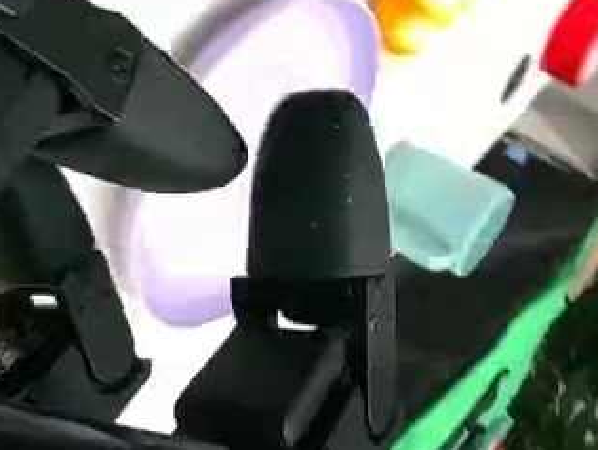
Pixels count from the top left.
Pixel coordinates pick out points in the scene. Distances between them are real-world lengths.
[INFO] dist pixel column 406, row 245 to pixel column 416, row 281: 50.7 cm
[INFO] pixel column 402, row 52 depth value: 46.9 cm
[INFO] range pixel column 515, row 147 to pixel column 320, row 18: 94.0 cm
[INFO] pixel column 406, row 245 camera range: 58.5 cm
